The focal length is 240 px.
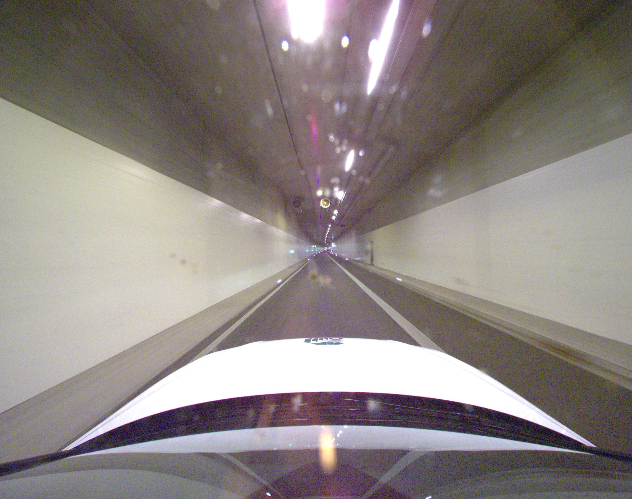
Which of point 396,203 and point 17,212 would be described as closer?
point 17,212

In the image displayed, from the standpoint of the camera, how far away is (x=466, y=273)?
737 cm

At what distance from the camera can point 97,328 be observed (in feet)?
10.4

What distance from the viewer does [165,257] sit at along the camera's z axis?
15.2 feet

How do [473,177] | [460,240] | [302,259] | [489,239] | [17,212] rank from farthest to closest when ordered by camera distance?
[302,259] → [460,240] → [473,177] → [489,239] → [17,212]

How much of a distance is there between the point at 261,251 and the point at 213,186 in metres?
5.44

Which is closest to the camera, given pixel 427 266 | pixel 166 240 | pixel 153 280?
pixel 153 280

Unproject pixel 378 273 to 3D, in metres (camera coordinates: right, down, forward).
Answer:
(3.56, 1.57, 14.52)

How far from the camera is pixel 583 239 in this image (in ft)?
13.2

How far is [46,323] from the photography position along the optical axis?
8.58ft

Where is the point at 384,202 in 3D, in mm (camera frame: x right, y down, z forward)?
(4460, -3148, 16390)

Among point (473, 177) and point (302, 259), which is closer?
point (473, 177)

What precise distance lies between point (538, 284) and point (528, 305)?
58 cm

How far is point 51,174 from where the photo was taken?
272cm

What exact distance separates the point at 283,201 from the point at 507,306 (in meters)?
16.8

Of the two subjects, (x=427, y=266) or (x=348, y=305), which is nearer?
(x=348, y=305)

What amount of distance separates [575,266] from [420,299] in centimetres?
349

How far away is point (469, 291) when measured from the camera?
725 centimetres

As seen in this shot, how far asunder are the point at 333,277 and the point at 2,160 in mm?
11929

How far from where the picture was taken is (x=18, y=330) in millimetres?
2370

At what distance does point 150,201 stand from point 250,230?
19.2ft

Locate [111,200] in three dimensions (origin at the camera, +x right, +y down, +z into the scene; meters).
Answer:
(-3.10, -0.70, 3.51)

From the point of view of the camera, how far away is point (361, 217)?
26.4 metres
